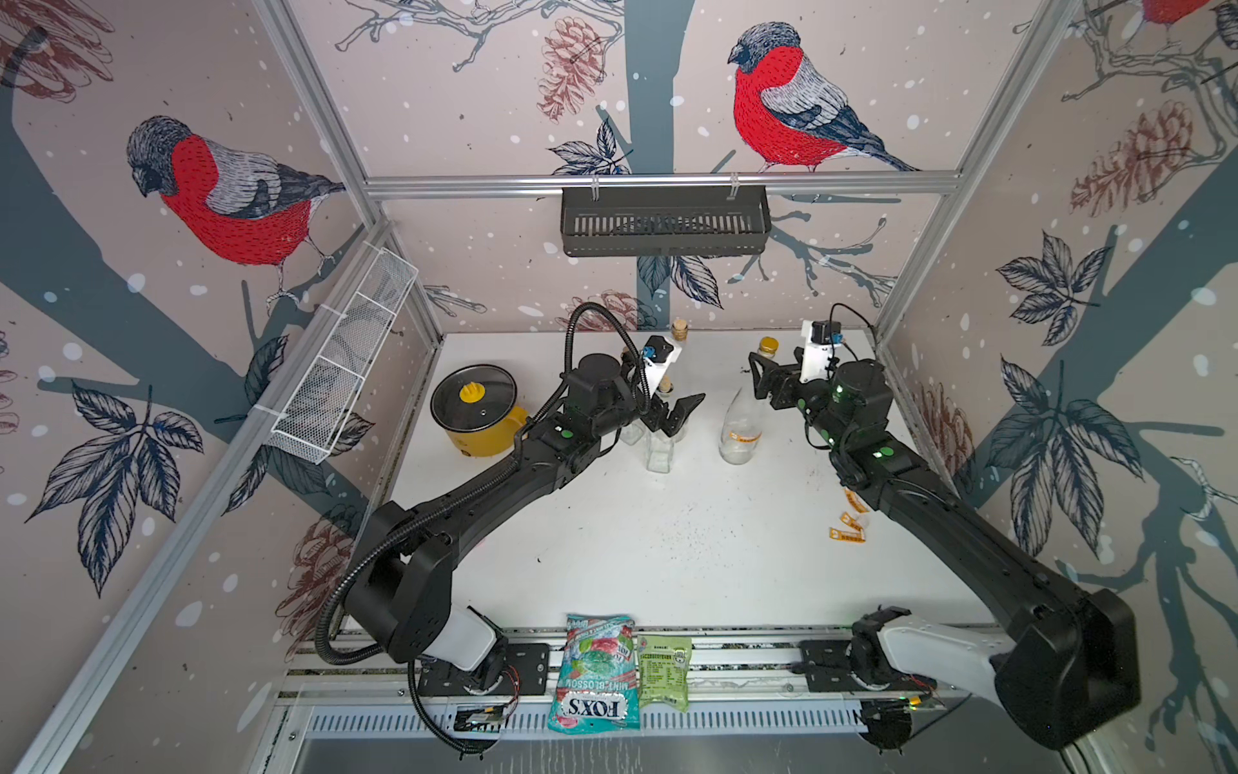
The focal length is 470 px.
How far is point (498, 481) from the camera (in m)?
0.518
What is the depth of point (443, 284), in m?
1.155
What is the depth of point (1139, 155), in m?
0.589
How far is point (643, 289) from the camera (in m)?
1.182
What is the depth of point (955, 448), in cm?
98.4
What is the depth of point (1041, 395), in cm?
74.4
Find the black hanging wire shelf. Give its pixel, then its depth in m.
(592, 226), 0.949 m
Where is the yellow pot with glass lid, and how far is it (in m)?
(476, 409), 0.924 m
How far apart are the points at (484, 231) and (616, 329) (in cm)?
57.8
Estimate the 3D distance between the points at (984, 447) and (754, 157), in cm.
71.5
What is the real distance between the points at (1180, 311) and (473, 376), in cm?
108.1
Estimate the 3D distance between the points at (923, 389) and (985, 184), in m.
0.445
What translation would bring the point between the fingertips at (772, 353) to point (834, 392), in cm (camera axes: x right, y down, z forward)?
2.5, 5.7, -18.3
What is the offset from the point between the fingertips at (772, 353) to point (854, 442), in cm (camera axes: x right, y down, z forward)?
4.9, 12.0, -18.4
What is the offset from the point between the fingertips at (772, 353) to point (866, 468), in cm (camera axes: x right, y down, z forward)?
5.1, 14.8, -21.2
